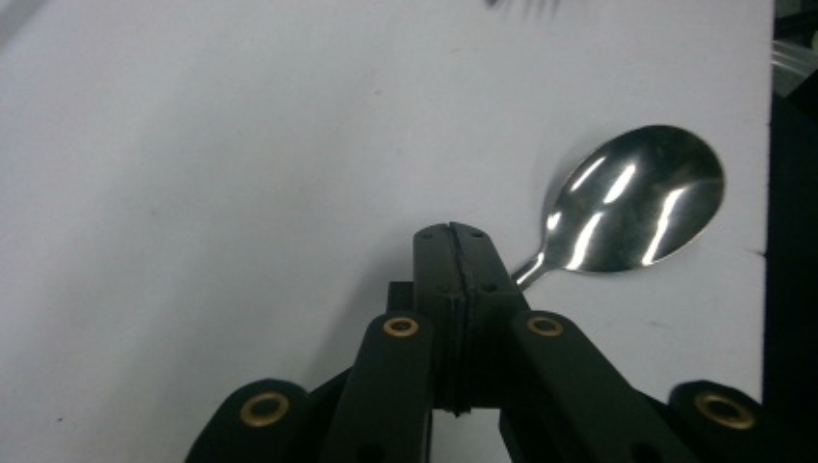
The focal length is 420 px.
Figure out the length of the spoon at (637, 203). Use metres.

0.055 metres.

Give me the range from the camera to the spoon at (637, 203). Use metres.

0.119 metres.

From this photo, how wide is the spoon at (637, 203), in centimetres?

3.4 centimetres.

